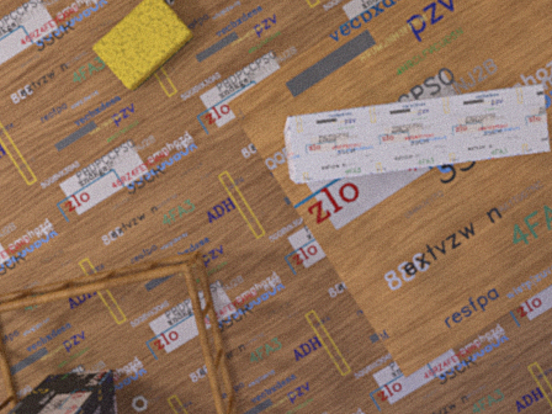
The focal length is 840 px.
Of the sponge @ (143, 41) and the box @ (417, 133), which has the smaller depth? Format: JSON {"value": "box"}
What's the z-distance of point (325, 336) from the camera (m)? Format: JSON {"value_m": 0.948}
What's the distance to point (16, 263) from the camera position (m)? Format: JSON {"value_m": 0.943}
depth from camera for point (467, 260)
Answer in m. Format: JSON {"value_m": 0.941}
Order point (125, 267) and point (346, 139) by distance to the camera: which is closest? Format: JSON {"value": "point (346, 139)"}
